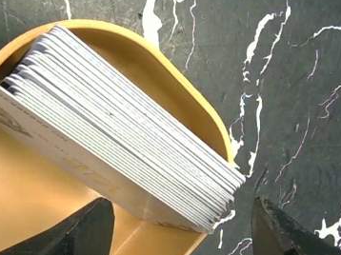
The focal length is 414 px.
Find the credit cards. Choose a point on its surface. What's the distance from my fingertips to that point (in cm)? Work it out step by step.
Where the fingertips would meet: pixel (178, 208), depth ≈ 14.9 cm
Credit cards: pixel (120, 141), depth ≈ 12.8 cm
Ahead = object depth − fingertip depth = 12.8 − 14.9 = -2.1 cm
Right of the fingertips ≈ -1.7 cm
Down from the fingertips ≈ -2.3 cm
Total distance = √(ahead² + right² + down²) = √((-2.1)² + (-1.7)² + (-2.3)²) = 3.5 cm
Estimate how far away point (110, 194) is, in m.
0.177
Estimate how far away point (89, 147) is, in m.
0.125
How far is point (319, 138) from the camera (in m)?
0.236
